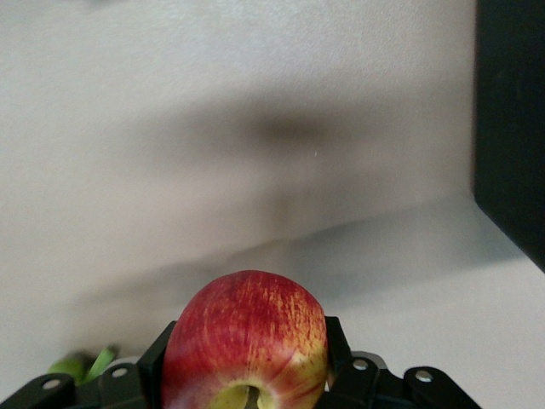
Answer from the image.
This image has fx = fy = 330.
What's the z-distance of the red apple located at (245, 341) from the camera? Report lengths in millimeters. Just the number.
115
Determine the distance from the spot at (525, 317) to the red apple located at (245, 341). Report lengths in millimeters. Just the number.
200
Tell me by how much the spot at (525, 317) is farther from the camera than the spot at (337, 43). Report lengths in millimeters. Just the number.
67
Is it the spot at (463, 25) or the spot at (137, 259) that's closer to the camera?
spot at (463, 25)
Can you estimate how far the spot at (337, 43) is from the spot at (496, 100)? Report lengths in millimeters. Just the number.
72
